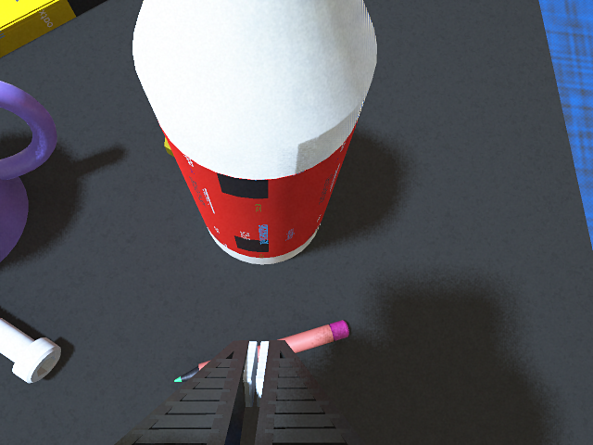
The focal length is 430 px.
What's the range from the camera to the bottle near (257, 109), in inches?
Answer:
Around 4 in.
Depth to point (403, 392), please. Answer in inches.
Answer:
Around 8 in.
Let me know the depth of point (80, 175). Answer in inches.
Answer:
Around 9 in.
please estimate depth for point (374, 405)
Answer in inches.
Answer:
Around 8 in.
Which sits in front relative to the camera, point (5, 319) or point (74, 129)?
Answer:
Point (5, 319).
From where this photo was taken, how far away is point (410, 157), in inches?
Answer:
Around 10 in.
